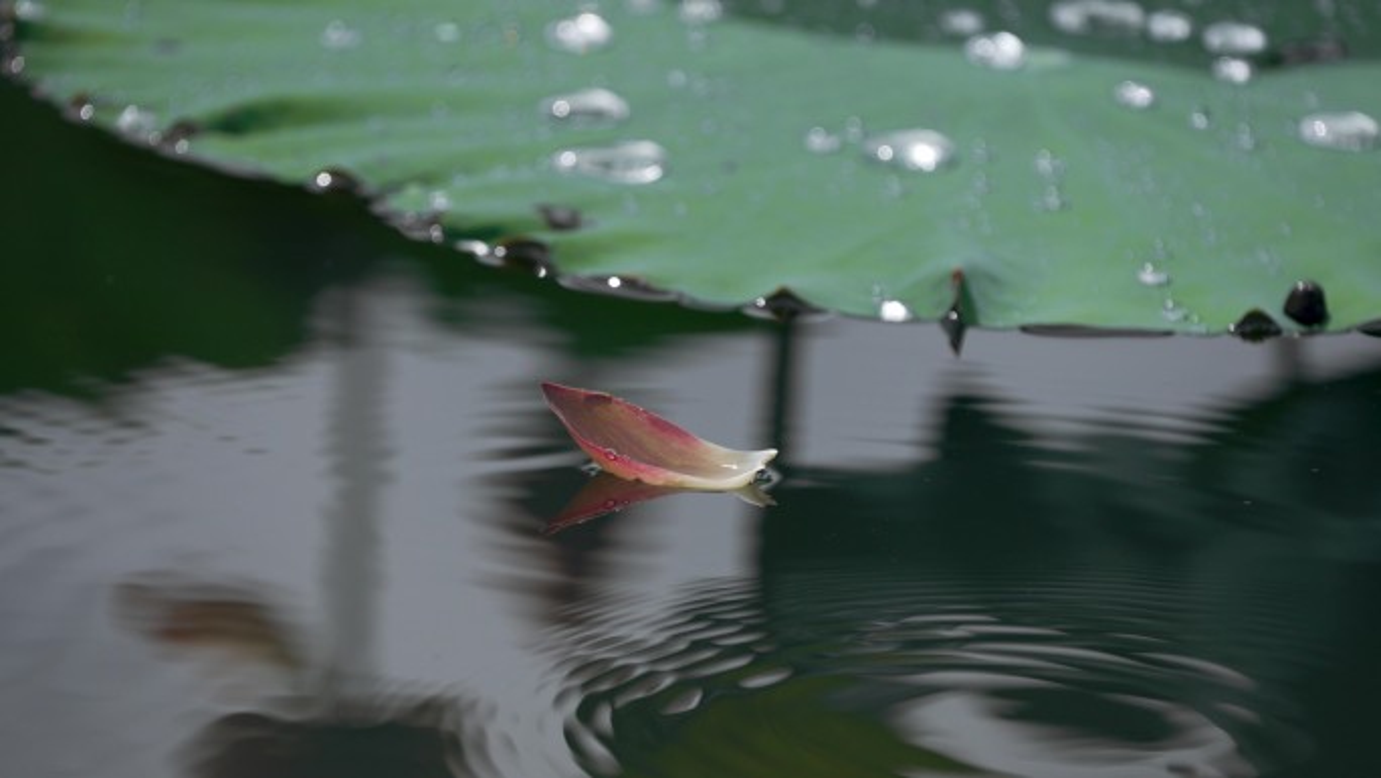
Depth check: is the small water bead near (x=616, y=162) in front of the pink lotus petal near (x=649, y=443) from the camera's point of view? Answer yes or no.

no

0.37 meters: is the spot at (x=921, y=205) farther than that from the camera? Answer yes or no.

yes

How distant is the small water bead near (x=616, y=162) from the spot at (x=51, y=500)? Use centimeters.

28 centimeters

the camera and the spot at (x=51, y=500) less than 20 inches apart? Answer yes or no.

no

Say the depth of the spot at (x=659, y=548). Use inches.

26 inches

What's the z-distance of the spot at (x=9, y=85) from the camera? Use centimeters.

104 centimeters

